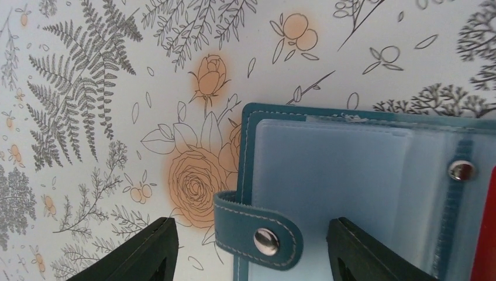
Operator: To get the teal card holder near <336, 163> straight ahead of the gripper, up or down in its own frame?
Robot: up
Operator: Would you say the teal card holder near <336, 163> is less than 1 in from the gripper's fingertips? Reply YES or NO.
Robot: NO
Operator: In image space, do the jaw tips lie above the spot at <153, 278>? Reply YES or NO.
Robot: YES
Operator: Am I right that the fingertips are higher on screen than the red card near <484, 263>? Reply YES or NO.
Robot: YES
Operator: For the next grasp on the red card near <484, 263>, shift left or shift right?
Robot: right
